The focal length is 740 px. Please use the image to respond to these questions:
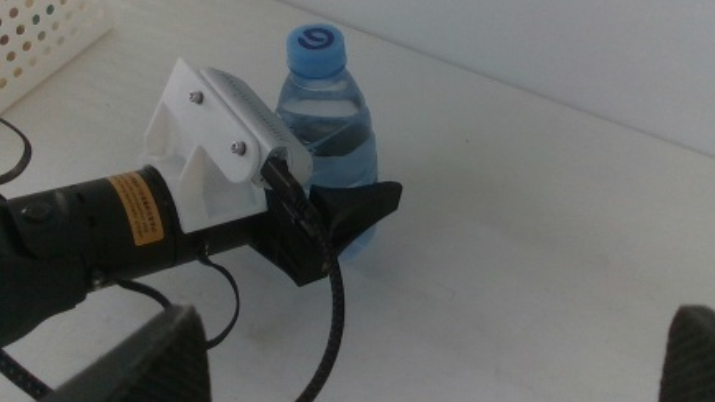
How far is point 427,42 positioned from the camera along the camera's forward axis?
0.655 meters

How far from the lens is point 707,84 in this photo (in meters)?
0.538

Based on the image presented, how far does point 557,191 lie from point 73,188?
339mm

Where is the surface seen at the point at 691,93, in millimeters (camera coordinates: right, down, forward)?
(251, -81, 549)

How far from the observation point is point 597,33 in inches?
21.99

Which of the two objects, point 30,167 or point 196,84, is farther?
point 30,167

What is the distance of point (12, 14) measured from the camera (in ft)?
1.886

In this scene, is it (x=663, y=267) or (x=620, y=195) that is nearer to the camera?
(x=663, y=267)

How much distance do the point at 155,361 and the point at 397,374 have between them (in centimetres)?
36.5

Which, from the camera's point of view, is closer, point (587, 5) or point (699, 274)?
point (699, 274)

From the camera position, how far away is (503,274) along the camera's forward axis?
0.501m

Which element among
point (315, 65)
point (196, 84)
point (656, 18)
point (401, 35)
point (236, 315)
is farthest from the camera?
point (401, 35)

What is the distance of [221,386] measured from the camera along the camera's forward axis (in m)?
0.446

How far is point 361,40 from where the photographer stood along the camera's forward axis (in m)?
0.682

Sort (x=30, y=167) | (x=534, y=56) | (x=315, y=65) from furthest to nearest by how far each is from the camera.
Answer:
(x=534, y=56) → (x=30, y=167) → (x=315, y=65)

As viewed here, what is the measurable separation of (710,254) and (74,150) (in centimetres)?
47.2

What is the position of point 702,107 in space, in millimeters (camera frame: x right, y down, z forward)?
(261, -70, 553)

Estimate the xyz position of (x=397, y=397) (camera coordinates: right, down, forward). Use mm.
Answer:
(24, 115, 441)

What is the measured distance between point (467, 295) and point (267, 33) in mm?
330

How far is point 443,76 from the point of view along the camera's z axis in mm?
647

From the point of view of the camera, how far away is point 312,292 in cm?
49.1

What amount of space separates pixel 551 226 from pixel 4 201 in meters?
0.350

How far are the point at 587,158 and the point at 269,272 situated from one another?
0.263 meters
